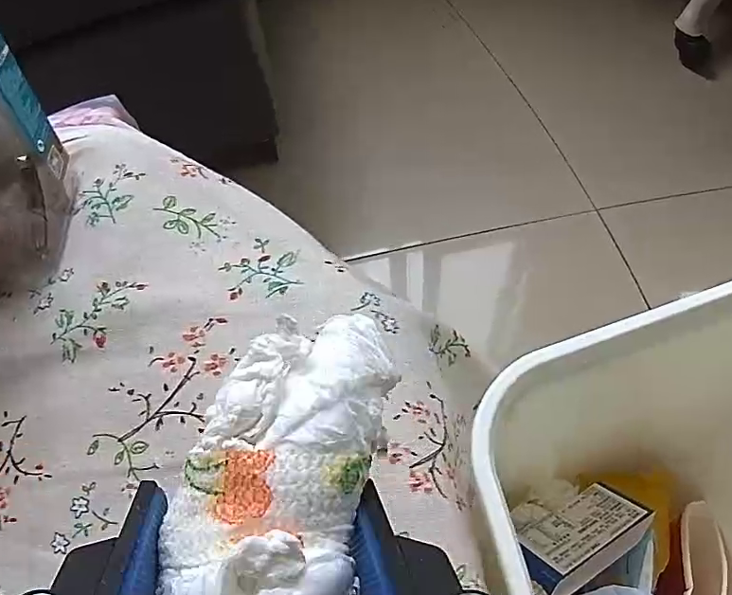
How far from the camera would you say the surface at column 606, row 243 is? -> 0.595 m
When you look at this photo, can you tell me which of the two, the surface at column 478, row 225 or the surface at column 199, row 238, is positioned farther away from the camera that took it? -> the surface at column 478, row 225
Okay, the surface at column 724, row 111 versus the surface at column 271, row 300: which one's closer to the camera? -> the surface at column 271, row 300
Estimate depth: the surface at column 545, row 265. -> 0.582 m
Is the surface at column 276, row 10 less than 2 m out from the lens? True or false? -> true
Roughly how far is the surface at column 271, row 300 from the surface at column 606, row 243 in the actual scene? -> 0.457 m
